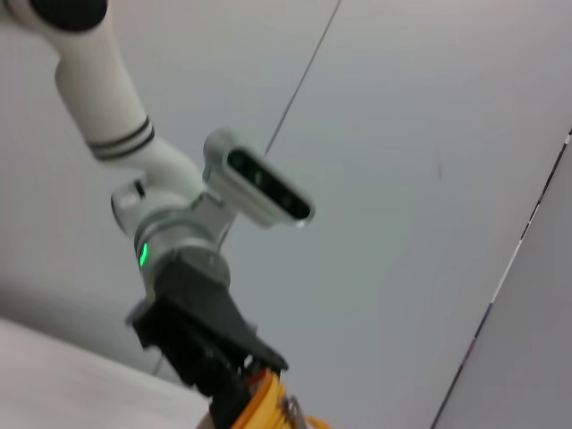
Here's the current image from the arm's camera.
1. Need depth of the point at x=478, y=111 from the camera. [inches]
About 33.3 in.
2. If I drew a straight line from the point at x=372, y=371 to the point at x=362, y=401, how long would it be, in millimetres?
About 50 mm.
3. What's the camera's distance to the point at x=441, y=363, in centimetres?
About 87.7 cm.
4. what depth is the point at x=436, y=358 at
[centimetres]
About 87.8 cm.
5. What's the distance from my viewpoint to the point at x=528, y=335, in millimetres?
About 764 mm.
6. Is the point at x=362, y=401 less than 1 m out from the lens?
Yes.
